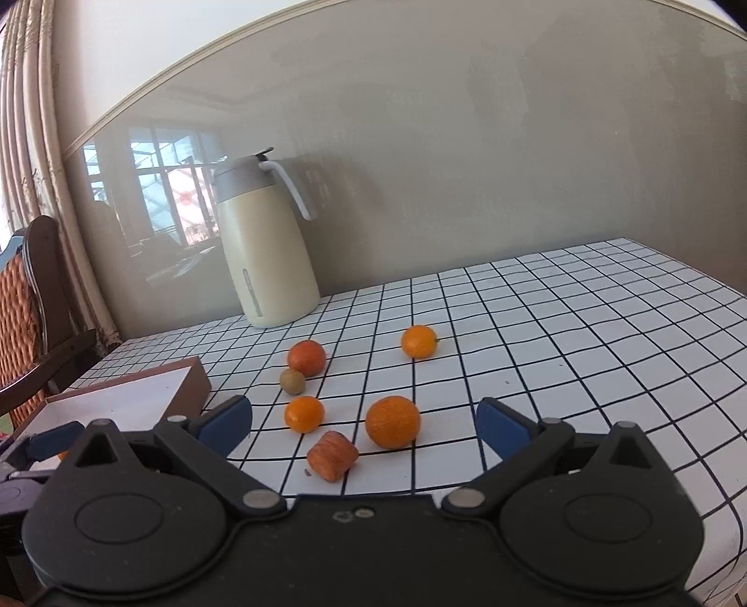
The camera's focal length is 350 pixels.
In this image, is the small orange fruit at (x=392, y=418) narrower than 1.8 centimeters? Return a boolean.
false
